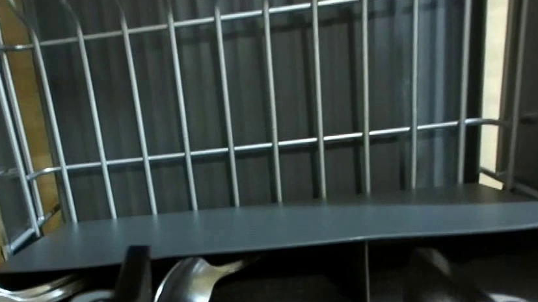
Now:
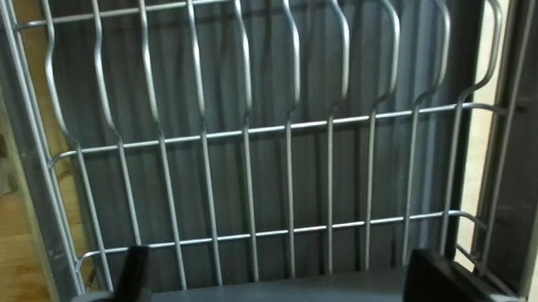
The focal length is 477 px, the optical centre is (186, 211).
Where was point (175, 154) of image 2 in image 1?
[141, 48]
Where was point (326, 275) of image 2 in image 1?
[319, 197]
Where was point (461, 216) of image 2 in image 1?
[482, 125]
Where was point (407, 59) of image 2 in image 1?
out of view
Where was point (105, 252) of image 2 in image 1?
[66, 169]
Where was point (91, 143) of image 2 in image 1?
[51, 37]
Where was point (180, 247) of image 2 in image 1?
[149, 163]
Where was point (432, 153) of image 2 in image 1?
[441, 48]
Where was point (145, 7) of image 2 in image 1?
out of view
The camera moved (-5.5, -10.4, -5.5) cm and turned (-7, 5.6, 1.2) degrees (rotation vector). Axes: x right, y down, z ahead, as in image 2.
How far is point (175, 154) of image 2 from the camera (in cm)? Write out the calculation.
Match in image 1: (141, 48)
Lens distortion: small
With the camera's turn undone = (141, 48) rotated by (7, -5.6, -1.2) degrees = (85, -22)
Parallax in y = -22 - 154 = -176 px
Pixels from centre = -22 - 211 = -233 px
Depth = (focal length * move down - pixels from centre * move ahead) / parallax = (477 * (-10.4) - (-233) * (-5.5)) / (-176) = (-4960.8 - 1281.5) / (-176) = -6242.3 / (-176) = 35.5 cm
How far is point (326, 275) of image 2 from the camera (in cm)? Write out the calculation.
Match in image 1: (319, 197)
Lens distortion: small
With the camera's turn undone = (319, 197) rotated by (7, -5.6, -1.2) degrees = (270, 137)
Parallax in y = 137 - 275 = -138 px
Pixels from centre = 137 - 211 = -74 px
Depth = (focal length * move down - pixels from centre * move ahead) / parallax = (477 * (-10.4) - (-74) * (-5.5)) / (-138) = (-4960.8 - 407) / (-138) = -5367.8 / (-138) = 38.9 cm
